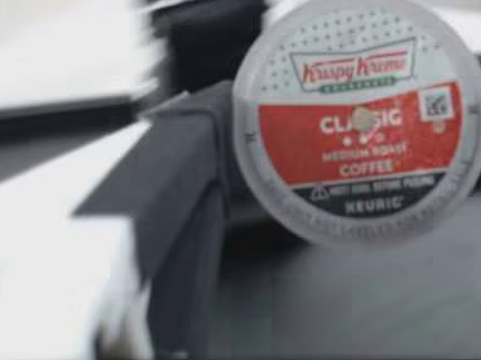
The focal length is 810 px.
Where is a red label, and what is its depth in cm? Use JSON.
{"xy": [314, 143], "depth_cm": 11.6}
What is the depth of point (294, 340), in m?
0.515
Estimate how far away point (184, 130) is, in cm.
9.7
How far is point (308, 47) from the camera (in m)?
0.117
